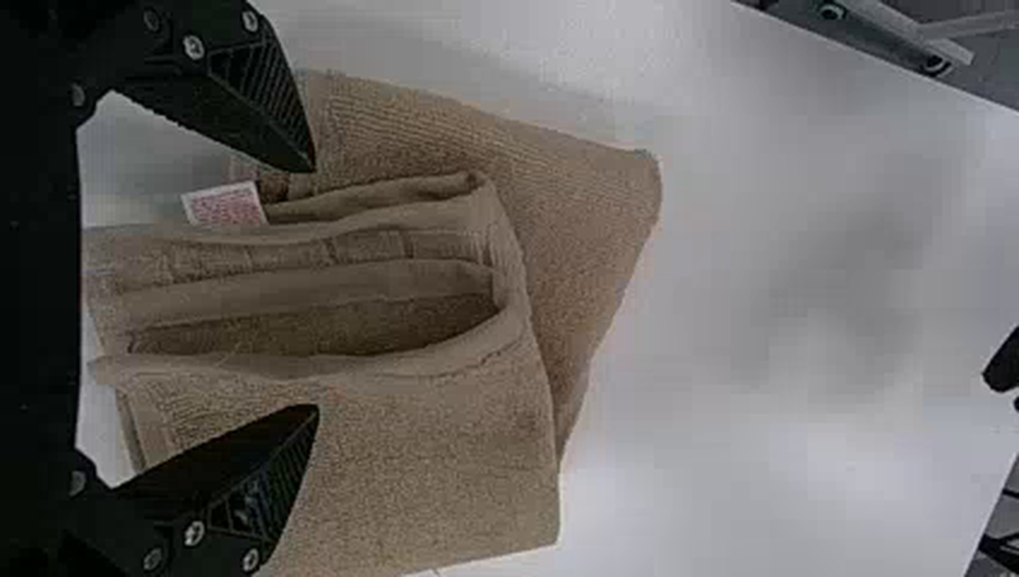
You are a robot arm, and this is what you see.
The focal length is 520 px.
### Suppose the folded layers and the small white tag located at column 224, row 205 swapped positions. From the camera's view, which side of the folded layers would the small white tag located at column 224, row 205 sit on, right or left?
Right

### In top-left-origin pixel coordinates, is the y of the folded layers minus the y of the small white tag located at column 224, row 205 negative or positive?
Positive

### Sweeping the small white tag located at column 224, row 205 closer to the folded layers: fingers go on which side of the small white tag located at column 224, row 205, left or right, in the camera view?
Left

